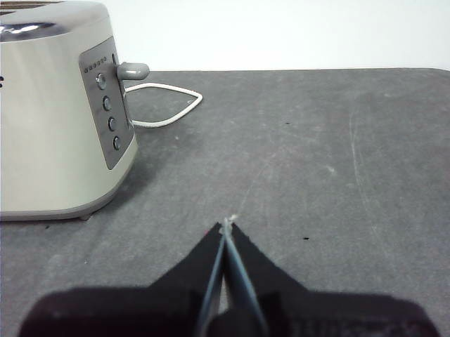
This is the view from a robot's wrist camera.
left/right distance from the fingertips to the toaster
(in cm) Left: 13.3cm.
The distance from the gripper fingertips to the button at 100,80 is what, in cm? 21.6cm.
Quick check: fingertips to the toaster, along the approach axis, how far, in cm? 13.8cm.
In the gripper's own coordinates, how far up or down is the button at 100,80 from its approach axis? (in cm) Up: 4.2cm.
